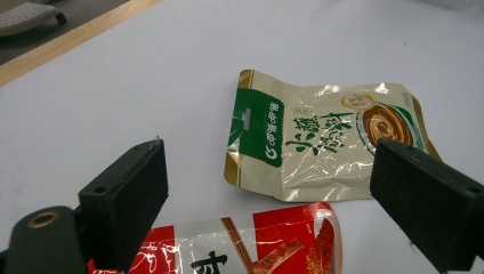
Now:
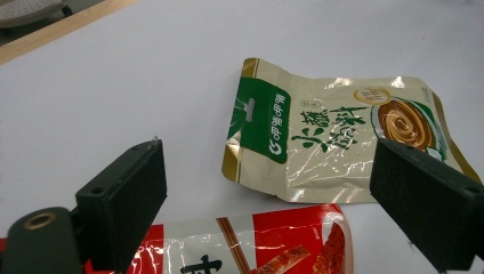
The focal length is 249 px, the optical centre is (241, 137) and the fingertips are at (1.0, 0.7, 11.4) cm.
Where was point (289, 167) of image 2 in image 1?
[284, 170]
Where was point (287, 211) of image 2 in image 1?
[283, 210]
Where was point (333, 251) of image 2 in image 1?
[324, 243]
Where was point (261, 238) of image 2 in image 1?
[261, 234]
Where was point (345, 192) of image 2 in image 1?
[334, 191]
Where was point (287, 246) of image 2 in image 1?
[284, 240]
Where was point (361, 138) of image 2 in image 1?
[348, 142]
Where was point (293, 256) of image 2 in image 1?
[289, 248]
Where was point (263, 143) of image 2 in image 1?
[259, 149]
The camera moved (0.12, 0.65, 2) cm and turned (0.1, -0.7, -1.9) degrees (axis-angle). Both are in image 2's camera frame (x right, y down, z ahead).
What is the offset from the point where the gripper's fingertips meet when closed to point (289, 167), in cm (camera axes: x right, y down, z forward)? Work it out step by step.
Match in image 1: (284, 170)
Lens distortion: small
Without the rotation = (284, 170) rotated by (-0.1, 0.7, 1.9) degrees = (286, 172)
Disparity in y = 172 - 167 = 5 px, too small to triangulate
Depth by eye ≈ 18.4 cm
Right of the camera = (x - centre x) · depth / focal length = (289 - 241) · 18.4 / 249 = 3.5 cm
Down from the camera = (y - centre y) · depth / focal length = (167 - 137) · 18.4 / 249 = 2.2 cm
From the fingertips = (right, down, depth) - fingertips = (3.5, 2.2, 18.4) - (1.0, 0.7, 11.4) = (2.5, 1.5, 7.0) cm
Would closing now pinch that exact spot? no
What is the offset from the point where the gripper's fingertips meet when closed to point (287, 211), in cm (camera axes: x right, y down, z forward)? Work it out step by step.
Match in image 1: (283, 210)
Lens distortion: small
Without the rotation = (283, 210) rotated by (-0.1, 0.7, 1.9) degrees = (284, 212)
Disparity in x = 284 - 287 = -3 px, too small to triangulate
Depth by eye ≈ 15.4 cm
Right of the camera = (x - centre x) · depth / focal length = (287 - 241) · 15.4 / 249 = 2.8 cm
Down from the camera = (y - centre y) · depth / focal length = (211 - 137) · 15.4 / 249 = 4.6 cm
From the fingertips = (right, down, depth) - fingertips = (2.8, 4.6, 15.4) - (1.0, 0.7, 11.4) = (1.8, 3.9, 4.0) cm
Would closing now pinch that exact spot? no
